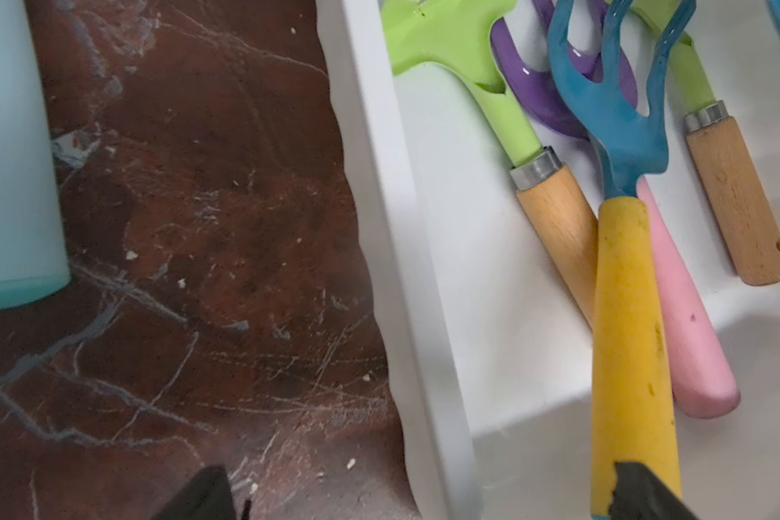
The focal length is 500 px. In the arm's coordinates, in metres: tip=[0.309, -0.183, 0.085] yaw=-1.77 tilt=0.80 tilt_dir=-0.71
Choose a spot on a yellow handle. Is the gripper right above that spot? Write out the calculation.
Yellow handle: at (629, 260)
Where the gripper would land: (319, 421)
Gap right in the picture ≈ 0.096 m
Gap up in the picture ≈ 0.048 m
Picture right, in the arm's axes = (cos(yaw), sin(yaw)) = (cos(-1.77), sin(-1.77)) = (-0.198, -0.980)
Picture up, in the arm's axes = (-sin(yaw), cos(yaw)) = (0.980, -0.198)
Move = gap right × picture right + gap up × picture up = 0.096 × (-0.198, -0.980) + 0.048 × (0.980, -0.198) = (0.028, -0.104) m
Target = tip + move = (0.309, -0.183) + (0.028, -0.104) = (0.337, -0.287) m
Length of the move = √(0.028² + (-0.104)²) = 0.108 m
Lined up (within 0.02 m)? 0.108 ≥ 0.02, so no
